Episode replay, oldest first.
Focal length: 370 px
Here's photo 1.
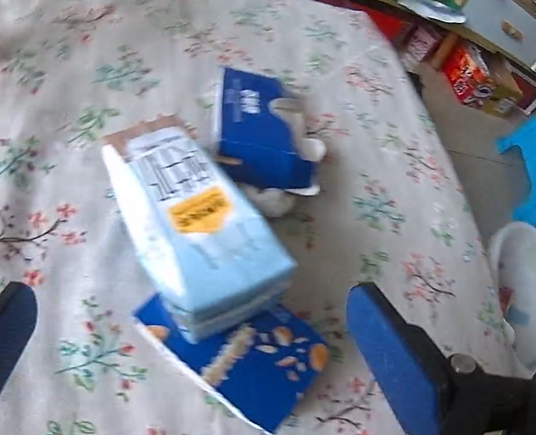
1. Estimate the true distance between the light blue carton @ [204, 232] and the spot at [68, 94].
155 millimetres
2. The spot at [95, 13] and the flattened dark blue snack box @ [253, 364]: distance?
302 millimetres
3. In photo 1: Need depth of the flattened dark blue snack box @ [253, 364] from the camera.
172 millimetres
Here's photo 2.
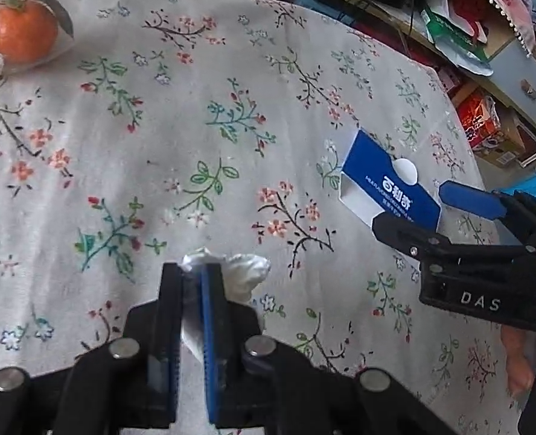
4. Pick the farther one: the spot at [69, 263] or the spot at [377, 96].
The spot at [377, 96]
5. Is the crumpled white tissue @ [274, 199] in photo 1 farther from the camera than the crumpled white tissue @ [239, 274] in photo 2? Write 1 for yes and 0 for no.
1
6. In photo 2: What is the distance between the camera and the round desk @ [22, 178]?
141 millimetres
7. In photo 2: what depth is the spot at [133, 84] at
189 millimetres
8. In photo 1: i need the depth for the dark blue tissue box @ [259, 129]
226 millimetres
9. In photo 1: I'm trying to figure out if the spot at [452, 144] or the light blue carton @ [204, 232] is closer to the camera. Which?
The light blue carton @ [204, 232]
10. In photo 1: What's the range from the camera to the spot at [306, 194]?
234 millimetres
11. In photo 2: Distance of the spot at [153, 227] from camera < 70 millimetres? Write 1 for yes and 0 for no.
0
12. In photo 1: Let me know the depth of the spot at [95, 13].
262 millimetres
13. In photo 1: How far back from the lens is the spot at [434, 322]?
253 millimetres
